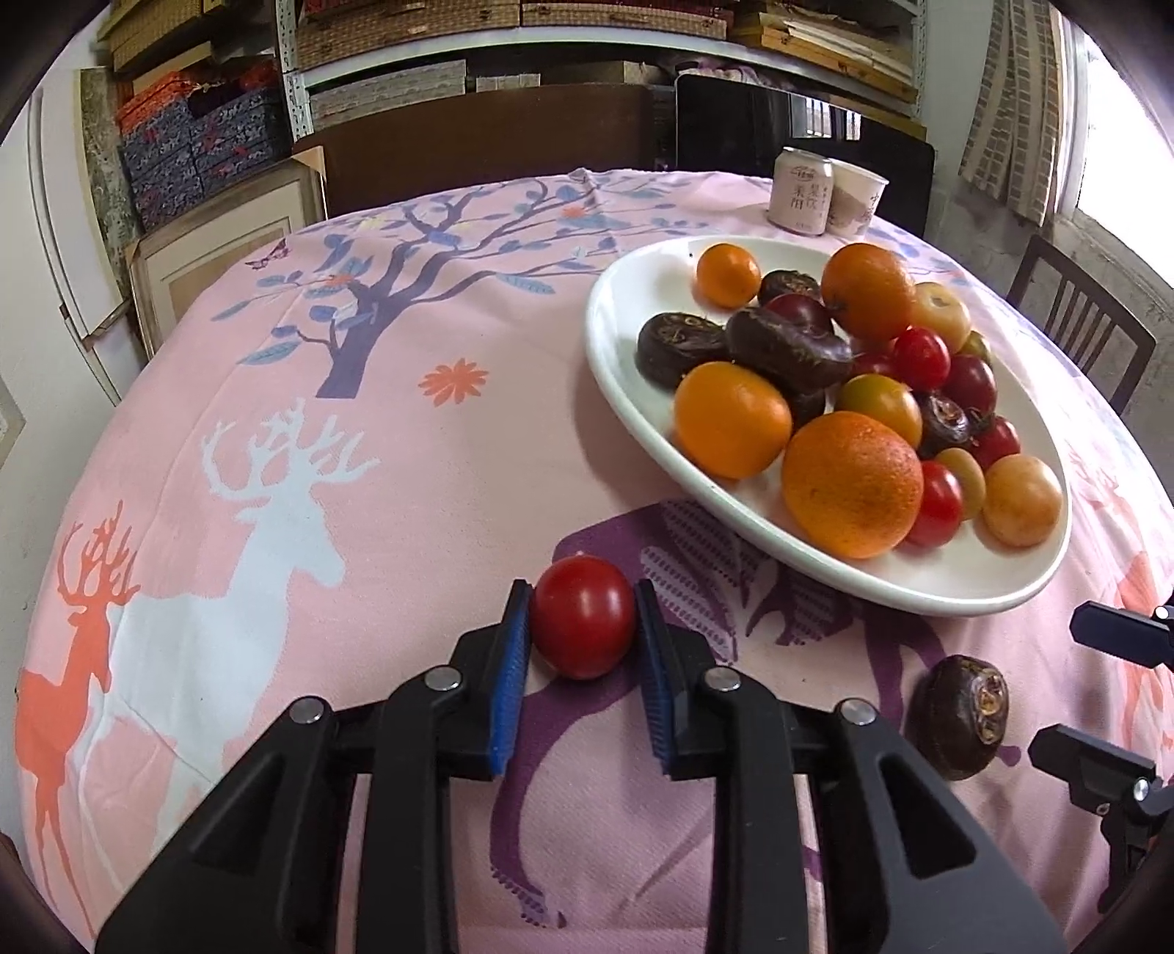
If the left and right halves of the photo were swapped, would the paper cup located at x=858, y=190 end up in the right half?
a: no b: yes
a
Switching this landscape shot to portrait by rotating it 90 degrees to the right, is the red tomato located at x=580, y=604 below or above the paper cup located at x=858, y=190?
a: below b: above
b
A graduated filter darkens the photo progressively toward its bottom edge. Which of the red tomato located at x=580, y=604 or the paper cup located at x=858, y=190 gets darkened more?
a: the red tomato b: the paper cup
a
